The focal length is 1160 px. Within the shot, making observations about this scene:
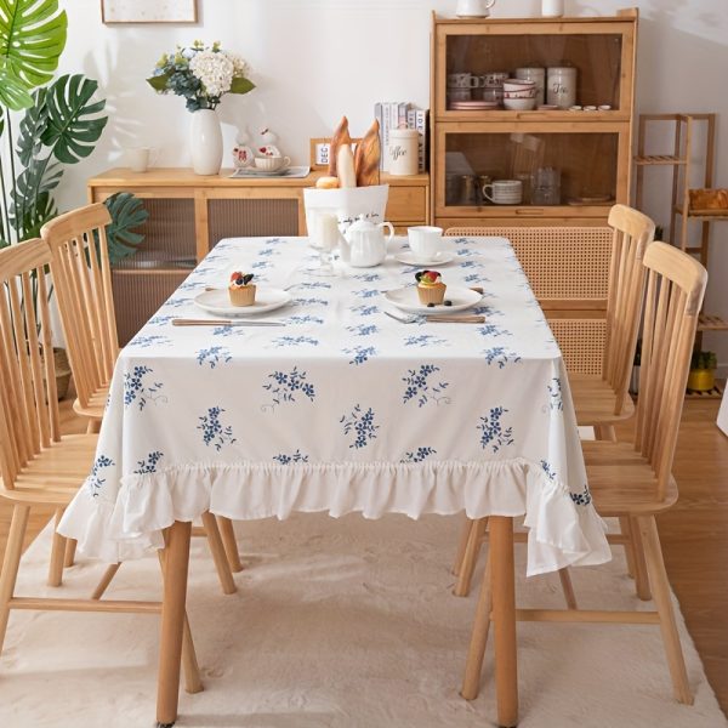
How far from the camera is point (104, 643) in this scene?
2627 mm

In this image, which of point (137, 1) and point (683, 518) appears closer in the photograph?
point (683, 518)

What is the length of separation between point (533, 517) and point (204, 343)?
0.69 m

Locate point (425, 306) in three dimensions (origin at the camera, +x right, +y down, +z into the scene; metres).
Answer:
(0.13, -0.12, 2.38)

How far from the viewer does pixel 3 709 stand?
2363 millimetres

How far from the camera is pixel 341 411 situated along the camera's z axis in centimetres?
210

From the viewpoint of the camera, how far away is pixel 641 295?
9.21 feet

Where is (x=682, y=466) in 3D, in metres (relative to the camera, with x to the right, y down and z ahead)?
(1.02, 0.33, 3.70)

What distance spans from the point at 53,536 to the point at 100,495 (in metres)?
0.88

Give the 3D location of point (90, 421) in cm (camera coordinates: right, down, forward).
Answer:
(-68, 14, 288)

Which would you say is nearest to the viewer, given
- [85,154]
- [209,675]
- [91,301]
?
[209,675]

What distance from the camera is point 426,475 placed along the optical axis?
2.13 m

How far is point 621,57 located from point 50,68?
6.62 feet

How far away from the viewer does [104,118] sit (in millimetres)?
4309

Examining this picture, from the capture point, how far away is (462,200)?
4336mm

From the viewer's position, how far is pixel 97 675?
2.50m

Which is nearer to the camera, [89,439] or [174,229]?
[89,439]

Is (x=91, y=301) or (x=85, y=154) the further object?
(x=85, y=154)

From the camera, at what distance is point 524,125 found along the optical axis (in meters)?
4.19

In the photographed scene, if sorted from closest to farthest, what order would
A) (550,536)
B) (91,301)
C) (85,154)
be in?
(550,536) < (91,301) < (85,154)

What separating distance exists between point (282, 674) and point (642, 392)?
980mm

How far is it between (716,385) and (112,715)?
2.98 metres

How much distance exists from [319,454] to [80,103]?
2.63 m
